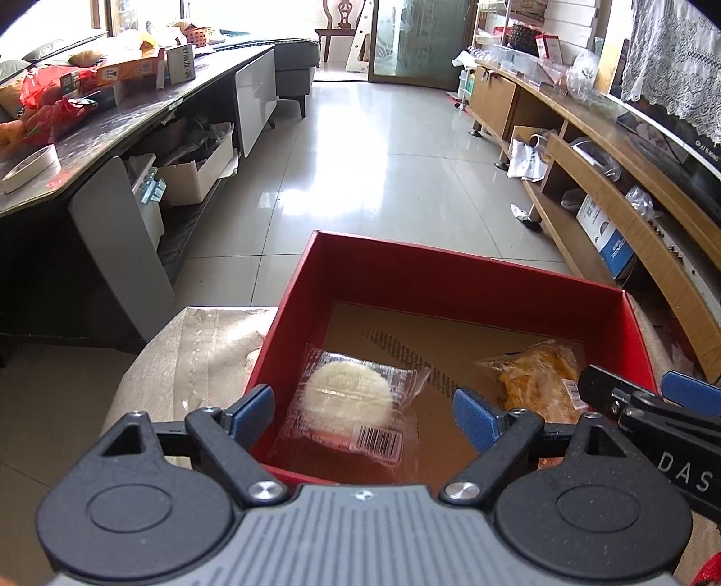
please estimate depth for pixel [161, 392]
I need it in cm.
22.6 centimeters

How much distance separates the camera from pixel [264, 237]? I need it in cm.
76.4 centimeters

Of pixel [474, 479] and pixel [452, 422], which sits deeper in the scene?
pixel [452, 422]

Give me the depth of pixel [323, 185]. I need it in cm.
93.7 centimeters

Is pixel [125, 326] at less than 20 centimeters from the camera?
no

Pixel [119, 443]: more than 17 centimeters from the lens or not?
no

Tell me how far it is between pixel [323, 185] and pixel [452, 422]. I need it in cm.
86.2 centimeters

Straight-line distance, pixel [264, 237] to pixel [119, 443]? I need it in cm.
74.8 centimeters

